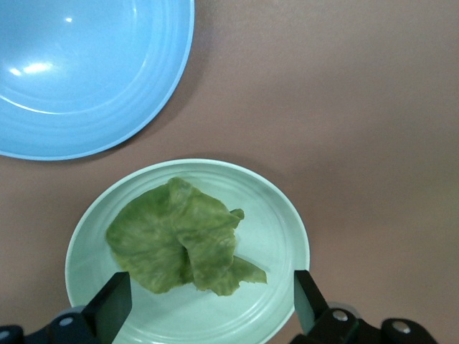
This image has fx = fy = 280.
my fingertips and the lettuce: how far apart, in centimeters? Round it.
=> 6 cm.
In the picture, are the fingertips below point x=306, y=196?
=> Yes.
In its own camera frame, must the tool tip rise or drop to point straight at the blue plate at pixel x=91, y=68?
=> Up.
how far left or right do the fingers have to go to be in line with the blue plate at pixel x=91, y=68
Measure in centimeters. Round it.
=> Left 9 cm.
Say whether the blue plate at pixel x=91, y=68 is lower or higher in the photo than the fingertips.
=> Higher.
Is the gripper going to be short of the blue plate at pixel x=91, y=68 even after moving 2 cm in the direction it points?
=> Yes.
